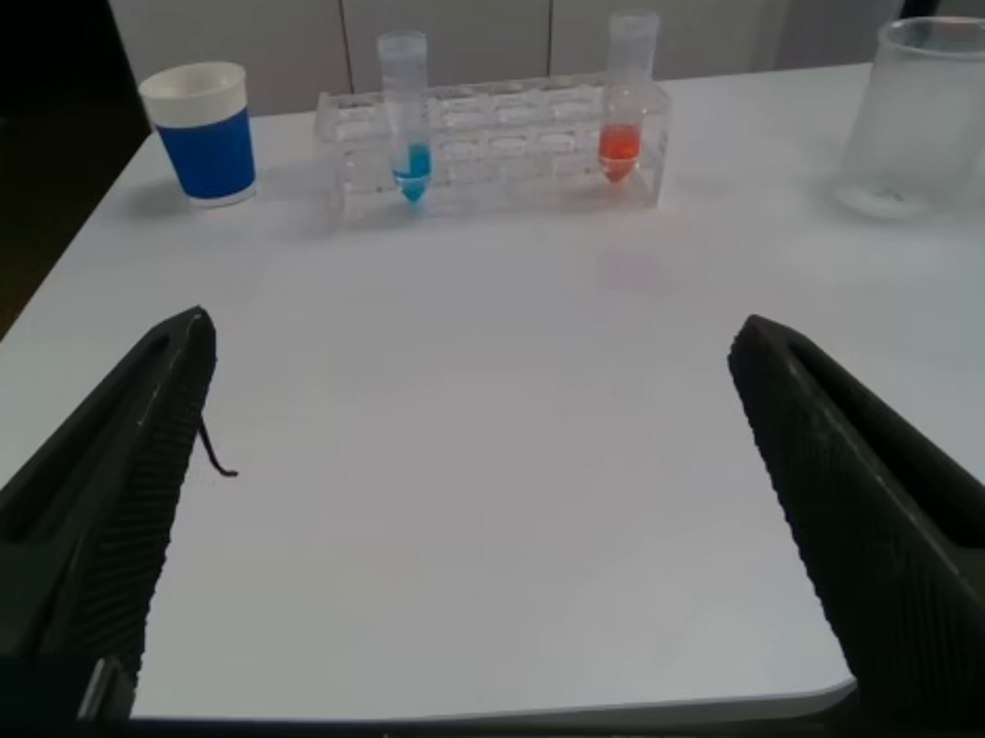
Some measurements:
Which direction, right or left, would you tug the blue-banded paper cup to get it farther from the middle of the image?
left
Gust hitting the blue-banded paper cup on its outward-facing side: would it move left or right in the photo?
right
